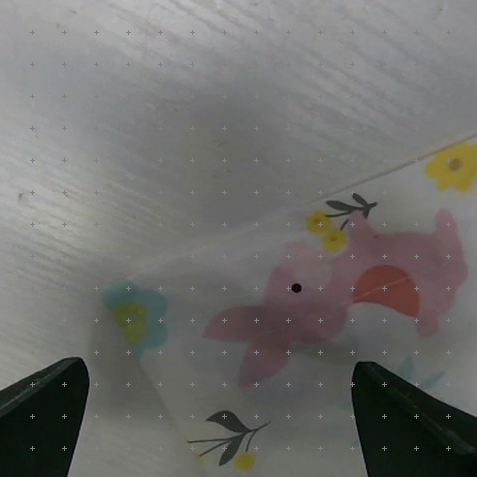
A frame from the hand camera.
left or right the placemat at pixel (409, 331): Right.
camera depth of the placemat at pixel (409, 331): 15.2 centimetres.
